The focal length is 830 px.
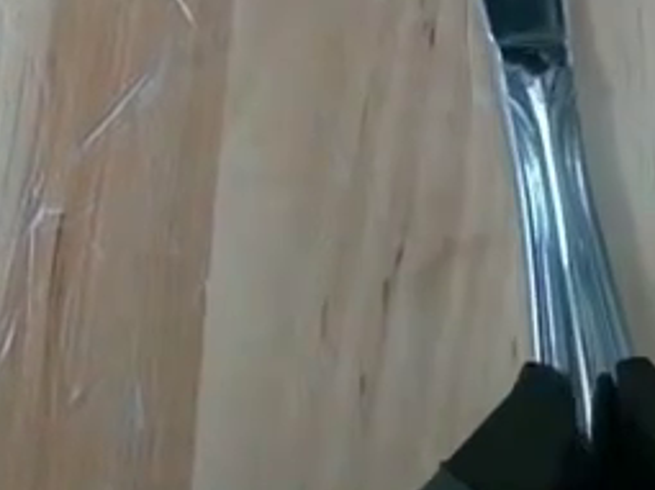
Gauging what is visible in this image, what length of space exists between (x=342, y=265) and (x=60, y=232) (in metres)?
0.04

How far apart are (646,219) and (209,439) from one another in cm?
6.4

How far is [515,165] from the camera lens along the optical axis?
11.0cm

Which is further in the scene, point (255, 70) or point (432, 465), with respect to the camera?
point (255, 70)

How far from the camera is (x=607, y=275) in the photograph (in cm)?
10.3

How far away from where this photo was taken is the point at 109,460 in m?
0.11

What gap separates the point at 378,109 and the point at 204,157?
2.5 centimetres

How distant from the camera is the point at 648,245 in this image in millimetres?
106

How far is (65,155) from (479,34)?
60mm

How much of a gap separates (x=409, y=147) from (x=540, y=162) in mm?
19

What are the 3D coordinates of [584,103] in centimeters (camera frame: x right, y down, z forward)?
(3.6, -2.0, 11.3)

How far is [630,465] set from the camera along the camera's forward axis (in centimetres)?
8.2

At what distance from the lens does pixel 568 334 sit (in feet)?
0.33

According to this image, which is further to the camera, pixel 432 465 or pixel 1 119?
pixel 1 119

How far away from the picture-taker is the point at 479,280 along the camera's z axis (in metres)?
0.11

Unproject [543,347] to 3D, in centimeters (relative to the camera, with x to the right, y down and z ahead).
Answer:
(2.7, 1.3, 10.3)

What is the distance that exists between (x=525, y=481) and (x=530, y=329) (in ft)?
0.13

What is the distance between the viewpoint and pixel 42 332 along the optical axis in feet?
0.39

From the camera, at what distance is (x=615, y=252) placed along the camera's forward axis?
0.11 m

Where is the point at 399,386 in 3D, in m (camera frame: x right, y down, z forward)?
(0.009, 0.018, 0.107)
